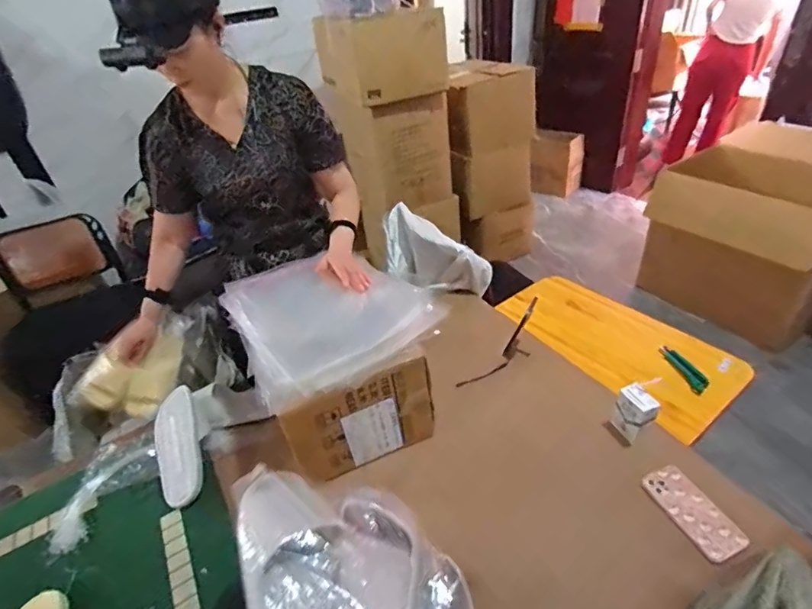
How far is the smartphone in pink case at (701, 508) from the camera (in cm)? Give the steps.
Opposite edges: (656, 470), (734, 555)
Physical span parallel to the image plane: about 20.3 cm
Span in pixels = sqrt((734 - 656)^2 + (555 - 470)^2) = 115 px
Focal length: about 450 px
Depth = focal length * physical span / span in pixels = 450 * 20.3 / 115 = 79.4 cm
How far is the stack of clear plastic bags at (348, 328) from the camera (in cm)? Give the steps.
Opposite edges: (255, 385), (444, 305)
Physical span parallel to the image plane: about 42.7 cm
Span in pixels = sqrt((444 - 255)^2 + (385 - 305)^2) = 205 px
Depth = focal length * physical span / span in pixels = 450 * 42.7 / 205 = 93.7 cm
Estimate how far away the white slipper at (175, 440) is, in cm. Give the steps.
Opposite edges: (171, 393), (187, 505)
Physical span parallel to the image plane: about 24.4 cm
Span in pixels = sqrt((187 - 171)^2 + (505 - 393)^2) = 113 px
Depth = focal length * physical span / span in pixels = 450 * 24.4 / 113 = 97.2 cm
